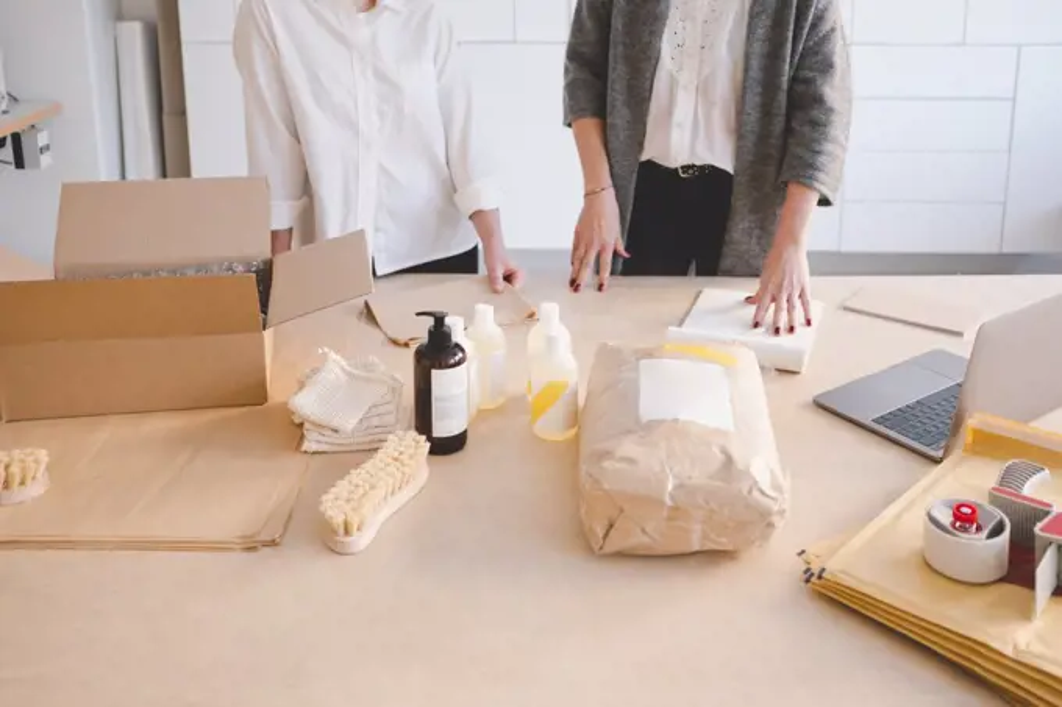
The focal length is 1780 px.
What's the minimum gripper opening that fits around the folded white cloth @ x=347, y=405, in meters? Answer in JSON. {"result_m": 0.15}
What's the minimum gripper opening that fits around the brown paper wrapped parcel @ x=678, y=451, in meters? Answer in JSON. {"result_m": 0.24}
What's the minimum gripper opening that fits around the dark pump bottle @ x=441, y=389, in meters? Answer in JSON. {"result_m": 0.07}
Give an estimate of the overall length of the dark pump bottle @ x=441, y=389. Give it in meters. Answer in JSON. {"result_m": 0.18}
